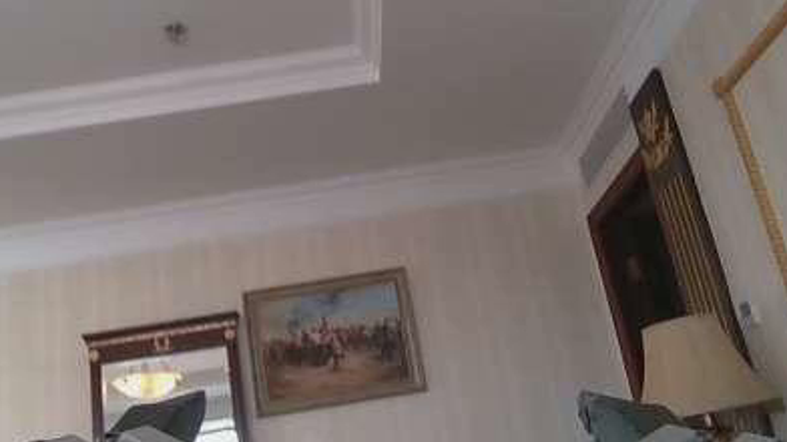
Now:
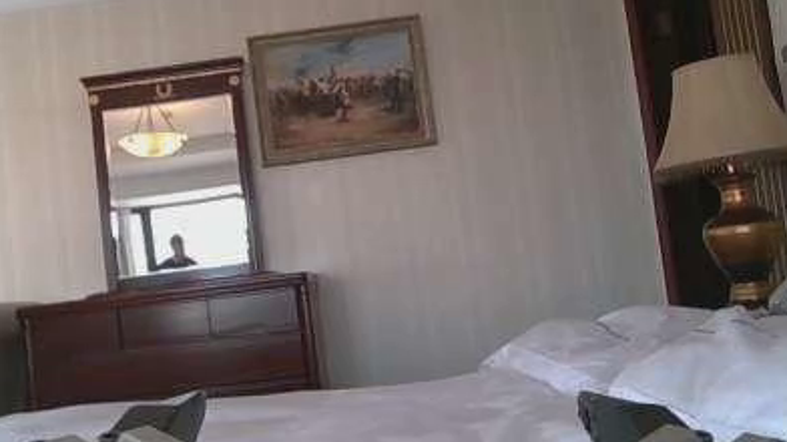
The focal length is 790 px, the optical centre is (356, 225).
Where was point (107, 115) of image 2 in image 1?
[106, 369]
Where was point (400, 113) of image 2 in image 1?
[390, 361]
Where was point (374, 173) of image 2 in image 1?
[367, 421]
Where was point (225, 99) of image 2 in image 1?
[221, 351]
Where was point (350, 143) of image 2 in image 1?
[342, 391]
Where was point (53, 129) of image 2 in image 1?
[52, 384]
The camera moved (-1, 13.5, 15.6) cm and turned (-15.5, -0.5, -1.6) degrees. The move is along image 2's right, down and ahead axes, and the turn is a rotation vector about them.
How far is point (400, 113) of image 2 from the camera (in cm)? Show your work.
Match in image 1: (390, 361)
Lens distortion: small
Without the rotation = (390, 361) rotated by (15.5, 0.5, 1.6) degrees = (396, 147)
Shift in y = 147 - 113 = 34 px
Pixels from centre = 147 - 225 = -78 px
Depth = (focal length * move down - pixels from centre * move ahead) / shift = (790 * 13.5 - (-78) * 15.6) / 34 = (10665 - (-1216.8)) / 34 = 11881.8 / 34 = 349.5 cm
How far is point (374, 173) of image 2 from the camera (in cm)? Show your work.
Match in image 1: (367, 421)
Lens distortion: small
Without the rotation = (367, 421) rotated by (15.5, 0.5, 1.6) degrees = (371, 204)
Shift in y = 204 - 173 = 31 px
Pixels from centre = 204 - 225 = -21 px
Depth = (focal length * move down - pixels from centre * move ahead) / shift = (790 * 13.5 - (-21) * 15.6) / 31 = (10665 - (-327.6)) / 31 = 10992.6 / 31 = 354.6 cm
